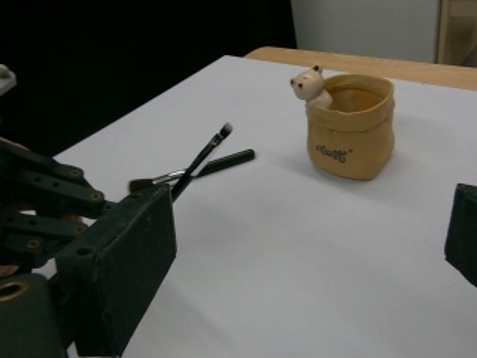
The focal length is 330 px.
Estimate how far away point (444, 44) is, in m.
1.350
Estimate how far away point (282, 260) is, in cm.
26.3
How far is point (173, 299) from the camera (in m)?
0.258
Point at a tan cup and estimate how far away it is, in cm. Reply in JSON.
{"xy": [351, 130], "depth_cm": 27.0}
